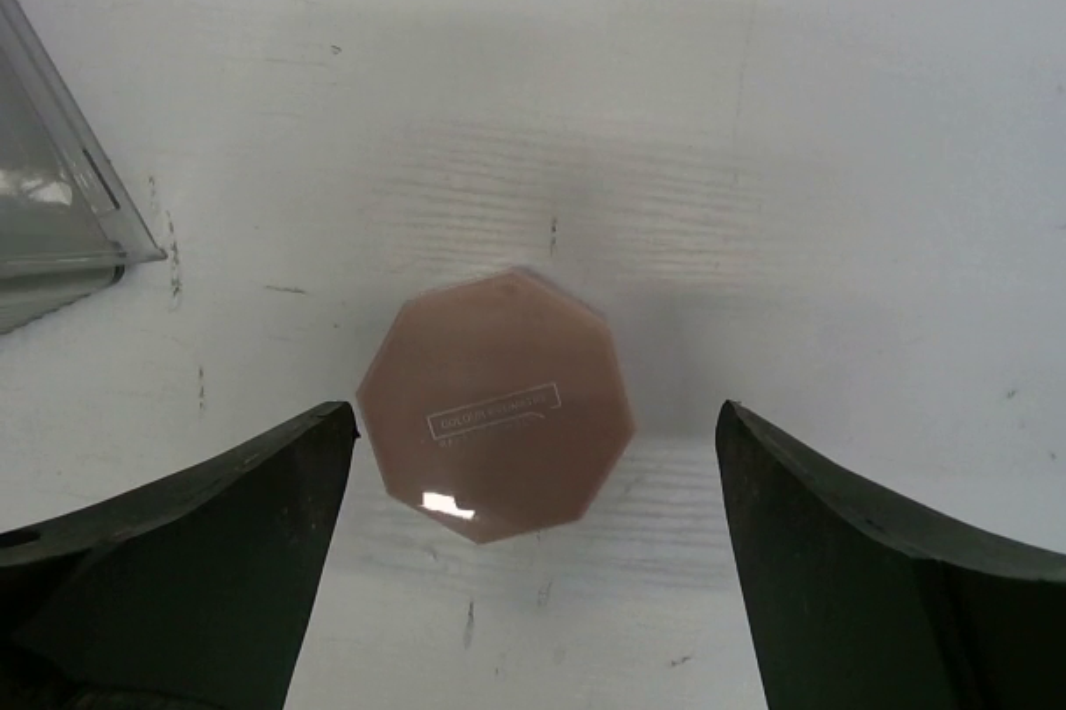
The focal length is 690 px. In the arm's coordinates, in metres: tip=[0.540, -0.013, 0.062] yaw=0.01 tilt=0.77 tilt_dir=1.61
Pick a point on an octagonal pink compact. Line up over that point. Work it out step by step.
Octagonal pink compact: pixel (497, 407)
Going straight down, the gripper lands at: (536, 410)
Error right in the image ≈ -0.009 m
Error up in the image ≈ 0.001 m
Image right, in the arm's axes = (cos(yaw), sin(yaw)) = (cos(0.01), sin(0.01)) = (1.000, 0.010)
Image up, in the arm's axes = (-sin(yaw), cos(yaw)) = (-0.010, 1.000)
Move = error right × image right + error up × image up = -0.009 × (1.000, 0.010) + 0.001 × (-0.010, 1.000) = (-0.009, 0.001) m
New position = tip + move = (0.540, -0.013) + (-0.009, 0.001) = (0.531, -0.012) m
Length of the move = √((-0.009)² + 0.001²) = 0.009 m
Lined up before moving (within 0.02 m)? 0.009 < 0.02, so yes
